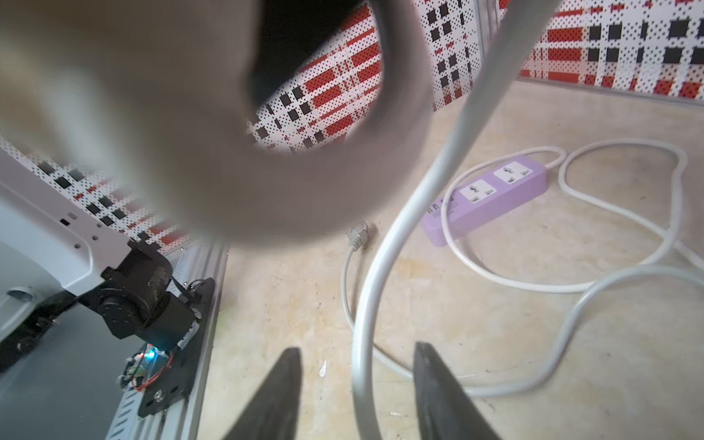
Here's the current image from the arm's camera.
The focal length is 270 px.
[request] The spot at (256, 303) or the spot at (194, 286): which one is farther away from the camera?
[reply] spot at (194, 286)
[request] From the camera, how far is the spot at (567, 438)? (in cm)
[reply] 19.0
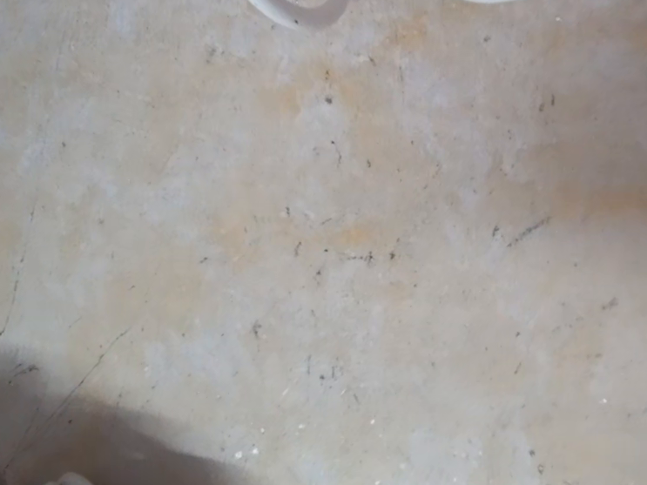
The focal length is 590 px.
[request] The spot at (391, 375) or the spot at (26, 427): which one is farther away from the camera?
[reply] spot at (26, 427)
[request] From the camera, how far is the spot at (421, 280)? (in cm)
[reply] 21.0
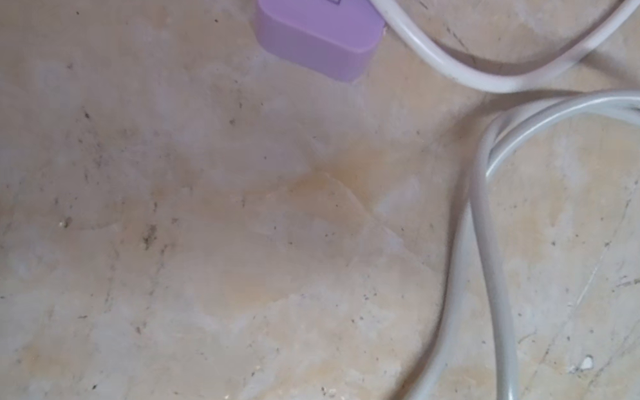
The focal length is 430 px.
[request] From the camera, how far is the spot at (566, 224)? (in cm)
[reply] 20.4
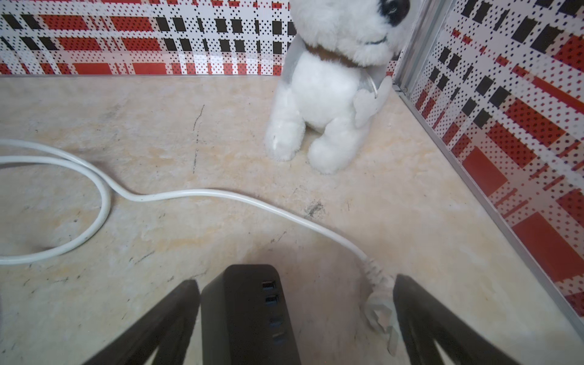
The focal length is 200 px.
[request] From the camera, how far is the spot at (521, 106)? (in cm)
[reply] 26.3
